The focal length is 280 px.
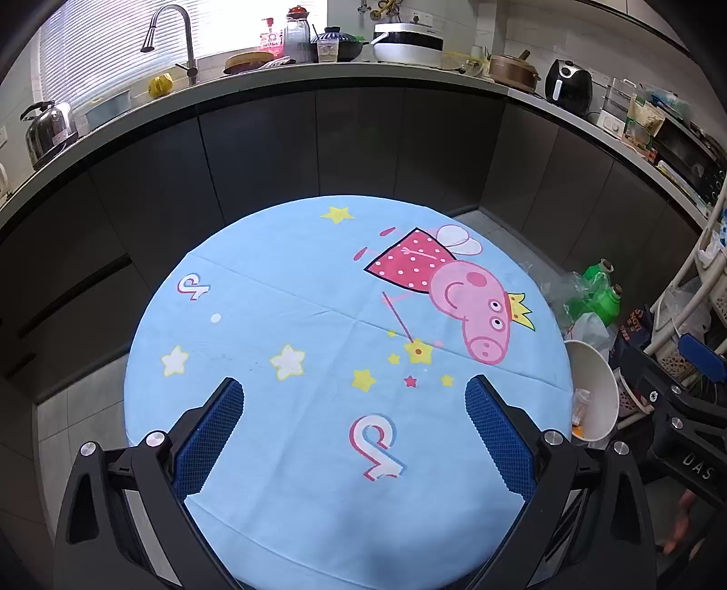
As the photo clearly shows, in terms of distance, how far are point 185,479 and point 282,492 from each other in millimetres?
171

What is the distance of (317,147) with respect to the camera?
774mm

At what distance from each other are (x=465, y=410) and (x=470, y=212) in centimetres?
153.2

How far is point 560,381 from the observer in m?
0.254

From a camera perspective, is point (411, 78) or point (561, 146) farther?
point (561, 146)

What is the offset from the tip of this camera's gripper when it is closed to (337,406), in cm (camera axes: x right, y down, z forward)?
(-1.7, 5.9, 11.7)

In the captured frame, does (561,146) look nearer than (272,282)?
No

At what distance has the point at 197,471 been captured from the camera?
0.067 m

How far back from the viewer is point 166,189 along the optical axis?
593 mm

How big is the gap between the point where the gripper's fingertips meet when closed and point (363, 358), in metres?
0.151

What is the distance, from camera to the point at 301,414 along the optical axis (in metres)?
0.241

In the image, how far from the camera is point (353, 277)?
35.1 cm

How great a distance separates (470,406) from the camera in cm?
11.0

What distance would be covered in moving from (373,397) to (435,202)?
4.078ft

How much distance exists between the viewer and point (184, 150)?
0.552m

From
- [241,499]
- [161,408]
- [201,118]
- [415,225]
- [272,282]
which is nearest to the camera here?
[241,499]

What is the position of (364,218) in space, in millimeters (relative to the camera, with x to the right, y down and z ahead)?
(13, -140, 433)

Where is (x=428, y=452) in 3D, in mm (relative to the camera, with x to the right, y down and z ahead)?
(64, 132, 219)

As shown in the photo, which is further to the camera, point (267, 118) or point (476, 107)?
point (476, 107)

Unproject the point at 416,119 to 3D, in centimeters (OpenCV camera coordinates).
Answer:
(22.7, -70.1, 86.4)

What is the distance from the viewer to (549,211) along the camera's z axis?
110.2 centimetres

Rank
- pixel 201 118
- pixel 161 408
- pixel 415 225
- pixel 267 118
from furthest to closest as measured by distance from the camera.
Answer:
pixel 267 118, pixel 201 118, pixel 415 225, pixel 161 408

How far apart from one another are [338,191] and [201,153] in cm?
50.6

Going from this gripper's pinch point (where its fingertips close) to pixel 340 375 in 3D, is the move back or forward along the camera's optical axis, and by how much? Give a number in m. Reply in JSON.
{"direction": "forward", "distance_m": 0.137}

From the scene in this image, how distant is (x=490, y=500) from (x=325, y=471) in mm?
152

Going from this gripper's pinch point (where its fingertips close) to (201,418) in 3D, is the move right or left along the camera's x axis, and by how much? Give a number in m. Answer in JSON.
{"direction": "left", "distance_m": 0.053}

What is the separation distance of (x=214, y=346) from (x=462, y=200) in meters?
1.476
